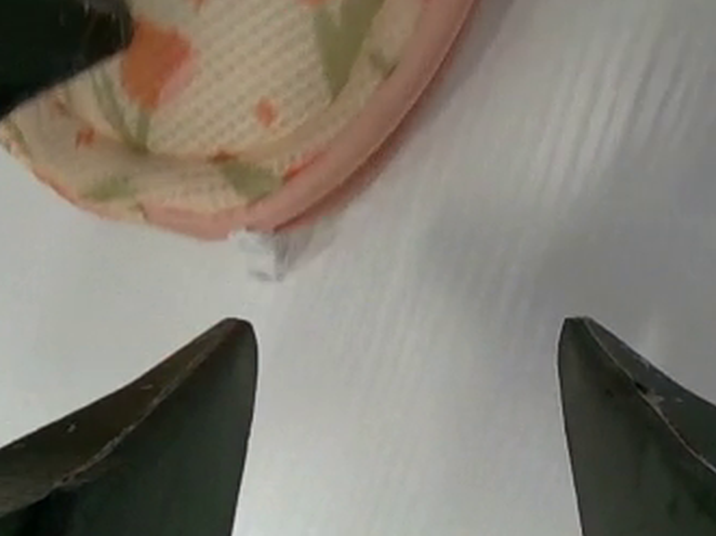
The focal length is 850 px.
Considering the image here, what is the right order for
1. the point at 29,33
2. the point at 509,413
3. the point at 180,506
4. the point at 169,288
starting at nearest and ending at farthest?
the point at 180,506
the point at 29,33
the point at 509,413
the point at 169,288

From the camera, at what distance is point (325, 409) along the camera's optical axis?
213mm

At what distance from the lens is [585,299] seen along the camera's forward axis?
17.5 cm

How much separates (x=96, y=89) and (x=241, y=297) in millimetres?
61

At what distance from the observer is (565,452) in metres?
0.184

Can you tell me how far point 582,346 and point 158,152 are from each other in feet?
0.366

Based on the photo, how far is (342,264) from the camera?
0.662 ft

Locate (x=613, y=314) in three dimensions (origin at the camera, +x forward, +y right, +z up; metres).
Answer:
(0.173, 0.053, -0.010)

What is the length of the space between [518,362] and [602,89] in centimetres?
6.1

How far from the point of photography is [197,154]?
19.5 cm

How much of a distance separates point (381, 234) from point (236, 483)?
0.243 ft

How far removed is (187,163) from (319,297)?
1.74 inches

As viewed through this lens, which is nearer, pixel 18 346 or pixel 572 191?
pixel 572 191

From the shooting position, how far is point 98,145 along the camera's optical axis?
20.5 cm

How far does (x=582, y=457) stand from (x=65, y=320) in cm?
16.8

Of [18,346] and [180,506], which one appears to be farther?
[18,346]

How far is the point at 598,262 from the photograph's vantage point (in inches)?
6.79

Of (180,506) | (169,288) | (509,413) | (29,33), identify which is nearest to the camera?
(180,506)

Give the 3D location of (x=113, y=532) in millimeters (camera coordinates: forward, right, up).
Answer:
(86, -24, -26)

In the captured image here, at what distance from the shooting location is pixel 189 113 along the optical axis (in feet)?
0.625

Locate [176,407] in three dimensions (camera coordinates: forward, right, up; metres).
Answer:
(0.106, -0.022, -0.017)

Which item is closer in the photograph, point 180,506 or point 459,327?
point 180,506

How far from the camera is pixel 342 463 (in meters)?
0.214
